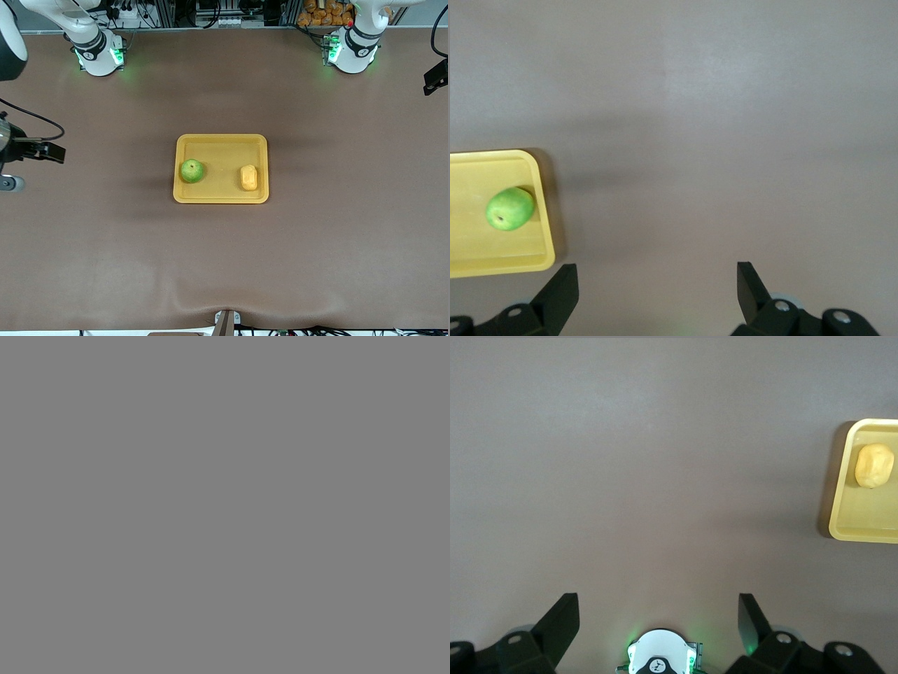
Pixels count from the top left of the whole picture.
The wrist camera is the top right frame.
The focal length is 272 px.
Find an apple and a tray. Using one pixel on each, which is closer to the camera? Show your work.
Apple: pixel (510, 207), depth ≈ 49.5 cm
Tray: pixel (492, 259), depth ≈ 58.6 cm
Depths: 49.5 < 58.6
Closer to the camera: apple
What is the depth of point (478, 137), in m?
0.53
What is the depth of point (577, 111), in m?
0.52
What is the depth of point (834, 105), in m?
0.55
